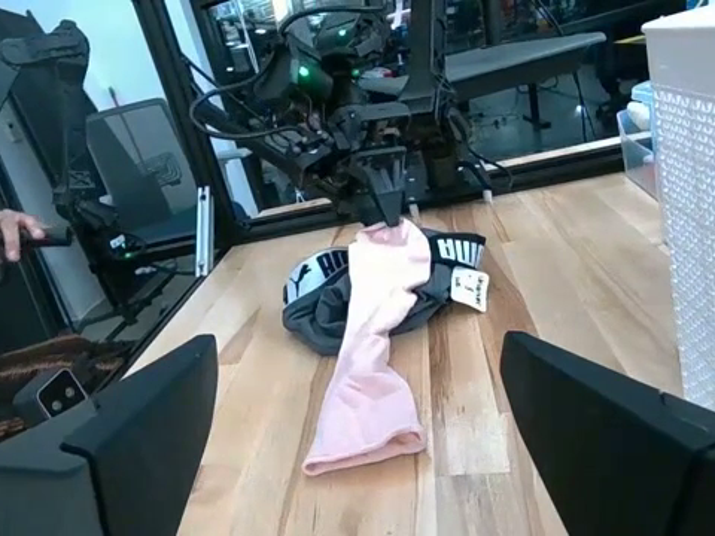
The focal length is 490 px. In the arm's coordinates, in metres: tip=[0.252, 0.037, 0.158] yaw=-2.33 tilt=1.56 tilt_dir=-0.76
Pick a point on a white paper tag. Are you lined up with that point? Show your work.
White paper tag: pixel (469, 280)
Spot straight below the gripper: below the picture
Error right in the picture: about 0.096 m
Error up in the picture: about 0.329 m
Picture right, in the arm's axes = (cos(yaw), sin(yaw)) = (cos(-2.33), sin(-2.33)) = (-0.688, -0.725)
Picture up, in the arm's axes = (-sin(yaw), cos(yaw)) = (0.725, -0.688)
Move = error right * picture right + error up * picture up = 0.096 * (-0.688, -0.725) + 0.329 * (0.725, -0.688) = (0.172, -0.296) m
Goal = tip + move = (0.252, 0.037) + (0.172, -0.296) = (0.424, -0.259) m
Distance to move = sqrt(0.172^2 + (-0.296)^2) = 0.342 m
Lined up (within 0.02 m)? 0.342 >= 0.02, so no
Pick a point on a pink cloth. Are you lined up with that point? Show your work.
Pink cloth: pixel (370, 431)
Spot straight below the gripper: below the picture
Error right in the picture: about -0.020 m
Error up in the picture: about 0.172 m
Picture right, in the arm's axes = (cos(yaw), sin(yaw)) = (cos(-2.33), sin(-2.33)) = (-0.688, -0.725)
Picture up, in the arm's axes = (-sin(yaw), cos(yaw)) = (0.725, -0.688)
Move = error right * picture right + error up * picture up = -0.020 * (-0.688, -0.725) + 0.172 * (0.725, -0.688) = (0.138, -0.104) m
Goal = tip + move = (0.252, 0.037) + (0.138, -0.104) = (0.390, -0.067) m
Distance to move = sqrt(0.138^2 + (-0.104)^2) = 0.173 m
Lined up (within 0.02 m)? 0.173 >= 0.02, so no
